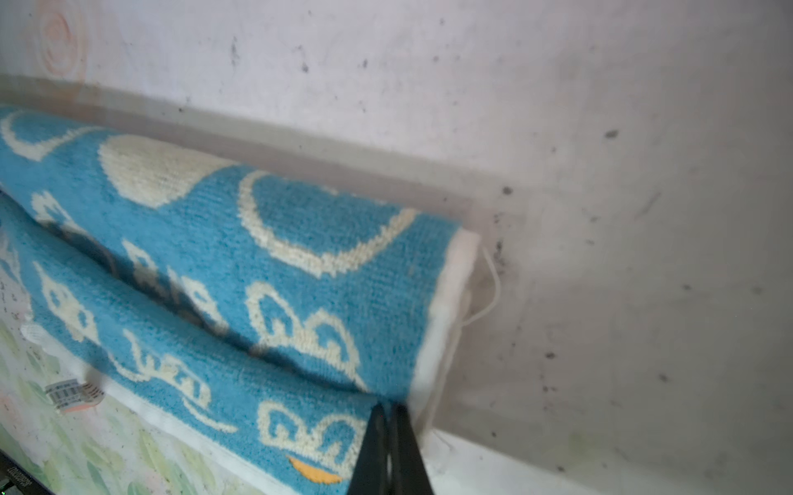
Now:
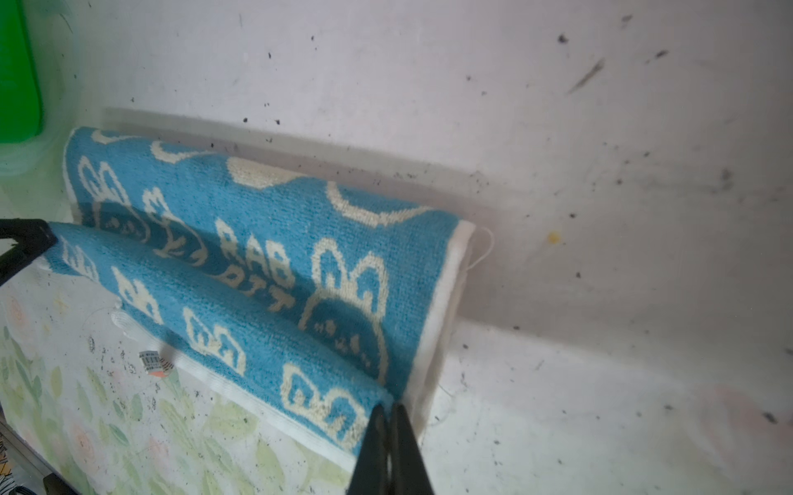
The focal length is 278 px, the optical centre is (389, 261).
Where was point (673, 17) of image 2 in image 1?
out of view
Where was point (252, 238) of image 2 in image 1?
moved
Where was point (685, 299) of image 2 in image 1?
out of view
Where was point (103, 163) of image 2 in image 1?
out of view
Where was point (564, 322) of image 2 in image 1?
[721, 101]
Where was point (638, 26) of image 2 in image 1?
out of view
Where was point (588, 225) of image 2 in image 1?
out of view
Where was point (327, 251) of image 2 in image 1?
moved
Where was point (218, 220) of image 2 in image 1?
moved
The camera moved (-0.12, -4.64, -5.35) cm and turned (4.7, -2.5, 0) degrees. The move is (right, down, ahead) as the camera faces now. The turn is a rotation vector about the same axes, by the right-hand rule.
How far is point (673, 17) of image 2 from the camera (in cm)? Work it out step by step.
In image 1: out of view, so can't triangulate
Depth by eye ≈ 8.1 cm
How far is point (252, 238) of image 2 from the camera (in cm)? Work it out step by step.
In image 1: it moved, so can't triangulate
Depth by eye ≈ 12.9 cm
